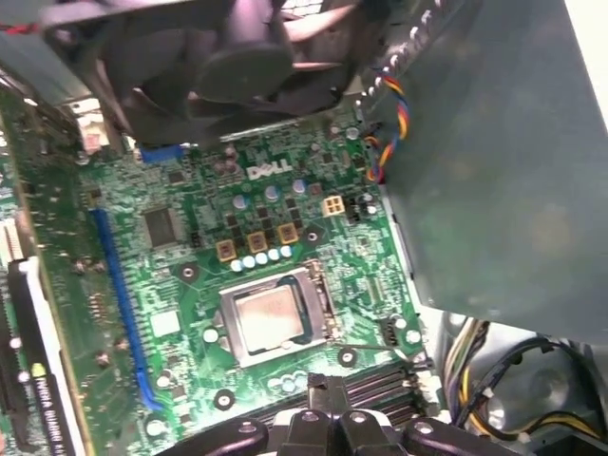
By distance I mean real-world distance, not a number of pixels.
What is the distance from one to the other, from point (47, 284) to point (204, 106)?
0.095 meters

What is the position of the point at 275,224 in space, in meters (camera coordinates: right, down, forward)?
(-0.017, -0.005, 0.226)

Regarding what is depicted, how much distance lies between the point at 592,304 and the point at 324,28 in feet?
0.421

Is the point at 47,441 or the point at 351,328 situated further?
the point at 351,328

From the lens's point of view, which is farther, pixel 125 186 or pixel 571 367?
pixel 571 367

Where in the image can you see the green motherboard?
(370, 286)

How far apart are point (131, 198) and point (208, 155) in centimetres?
5.0

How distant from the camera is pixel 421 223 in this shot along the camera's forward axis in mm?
216

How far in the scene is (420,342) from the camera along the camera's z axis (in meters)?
0.234

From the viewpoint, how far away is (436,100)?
0.168 meters

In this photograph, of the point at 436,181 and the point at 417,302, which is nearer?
the point at 436,181

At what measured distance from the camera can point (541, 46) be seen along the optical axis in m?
0.111

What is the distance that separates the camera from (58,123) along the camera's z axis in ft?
0.608

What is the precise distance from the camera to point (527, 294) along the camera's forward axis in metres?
0.146

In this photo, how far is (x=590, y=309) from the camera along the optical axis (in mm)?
120

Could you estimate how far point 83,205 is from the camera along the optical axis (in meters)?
0.189

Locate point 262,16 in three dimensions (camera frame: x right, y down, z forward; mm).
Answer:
(-13, -66, 114)

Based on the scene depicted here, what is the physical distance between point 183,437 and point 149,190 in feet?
0.458
